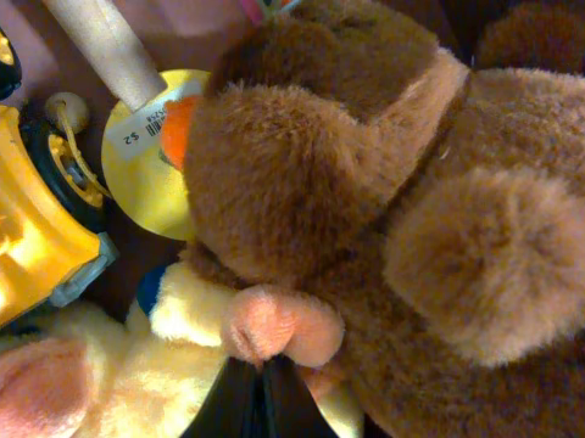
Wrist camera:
[INFO] proximity winner the spot at 367,370 vs the spot at 126,343: spot at 367,370
[INFO] proximity winner the spot at 46,67 vs the spot at 54,174: spot at 54,174
[INFO] proximity winner the spot at 56,44 vs the spot at 327,123: spot at 327,123
[INFO] 3D dist the spot at 46,67 to the spot at 367,370 (m): 0.119
[INFO] Euclidean the spot at 7,320–the spot at 327,123 (m): 0.078
[INFO] the spot at 7,320 camera distance (m): 0.079
[INFO] the spot at 126,343 distance from the spot at 54,174 (m): 0.052
